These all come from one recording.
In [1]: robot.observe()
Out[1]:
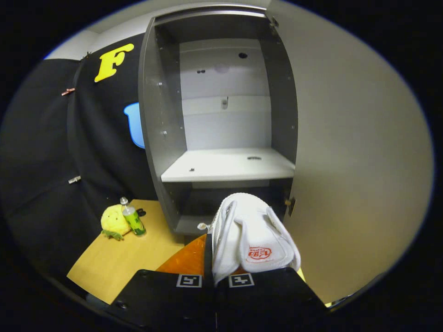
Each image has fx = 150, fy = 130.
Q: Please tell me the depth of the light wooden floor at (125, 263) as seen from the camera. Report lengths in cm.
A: 35.7 cm.
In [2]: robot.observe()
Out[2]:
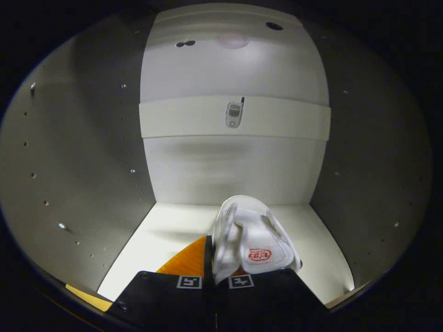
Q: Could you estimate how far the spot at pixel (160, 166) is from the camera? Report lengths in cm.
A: 27.5 cm.
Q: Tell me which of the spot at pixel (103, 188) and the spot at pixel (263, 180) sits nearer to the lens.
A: The spot at pixel (103, 188).
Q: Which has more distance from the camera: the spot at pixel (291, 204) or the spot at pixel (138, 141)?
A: The spot at pixel (291, 204).
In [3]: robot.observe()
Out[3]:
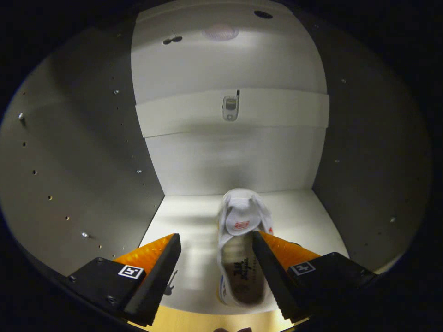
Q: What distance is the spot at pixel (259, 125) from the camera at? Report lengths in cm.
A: 24.2 cm.
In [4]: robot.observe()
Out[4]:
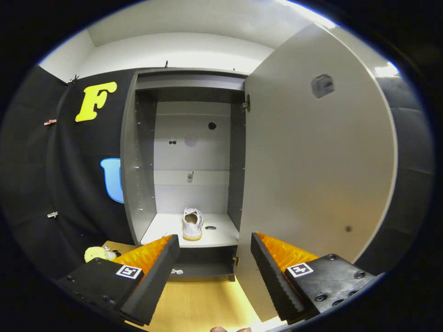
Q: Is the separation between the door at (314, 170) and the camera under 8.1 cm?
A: No.
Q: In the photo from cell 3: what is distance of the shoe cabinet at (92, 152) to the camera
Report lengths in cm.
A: 13.3 cm.
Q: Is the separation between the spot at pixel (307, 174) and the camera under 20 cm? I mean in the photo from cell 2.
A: No.
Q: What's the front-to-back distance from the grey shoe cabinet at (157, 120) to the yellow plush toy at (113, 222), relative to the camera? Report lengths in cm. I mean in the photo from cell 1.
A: 12.8 cm.
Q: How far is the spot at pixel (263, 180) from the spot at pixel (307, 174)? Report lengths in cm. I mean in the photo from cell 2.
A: 9.4 cm.
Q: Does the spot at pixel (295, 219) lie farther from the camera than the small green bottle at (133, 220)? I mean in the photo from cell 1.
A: No.
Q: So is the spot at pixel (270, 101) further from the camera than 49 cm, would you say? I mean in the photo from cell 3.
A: No.
